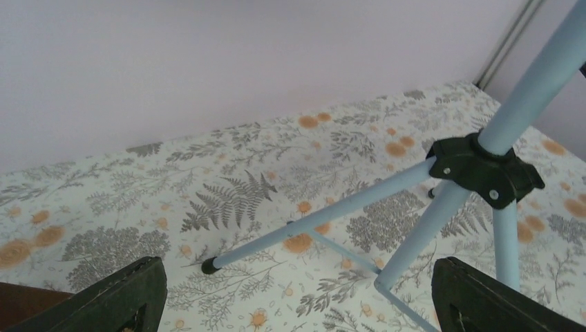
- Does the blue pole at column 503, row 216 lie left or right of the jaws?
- Right.
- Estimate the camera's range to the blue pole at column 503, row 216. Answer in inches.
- Approx. 7.7 inches.
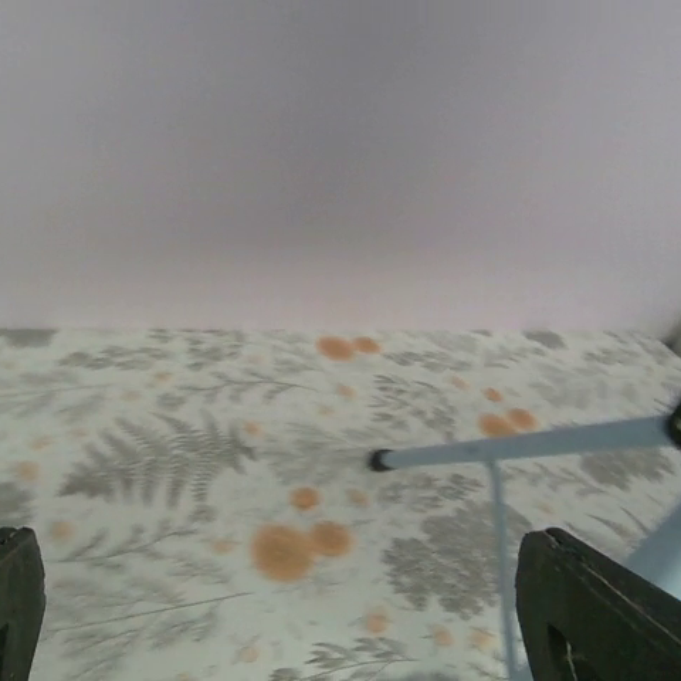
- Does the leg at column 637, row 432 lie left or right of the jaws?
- Right.
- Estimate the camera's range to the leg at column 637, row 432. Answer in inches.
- Approx. 10.3 inches.
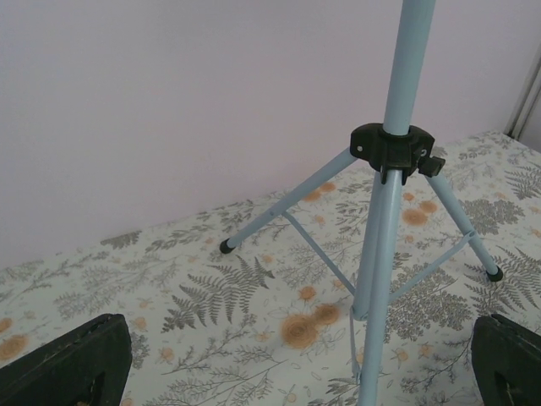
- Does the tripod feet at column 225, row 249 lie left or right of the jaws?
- Left.
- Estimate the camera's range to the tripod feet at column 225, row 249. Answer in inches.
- Approx. 20.6 inches.
